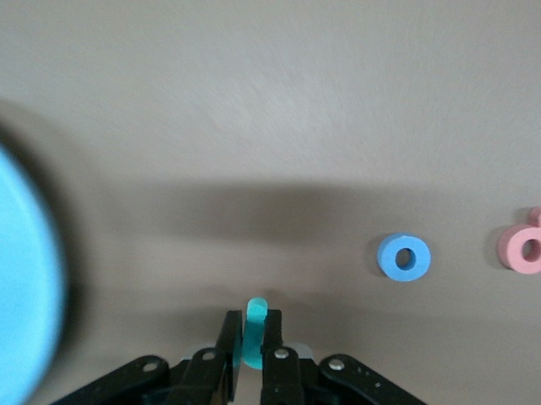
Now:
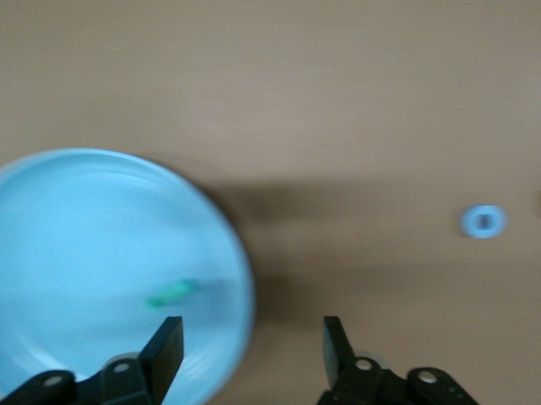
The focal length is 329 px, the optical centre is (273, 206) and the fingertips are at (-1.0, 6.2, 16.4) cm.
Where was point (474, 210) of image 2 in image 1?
[397, 241]
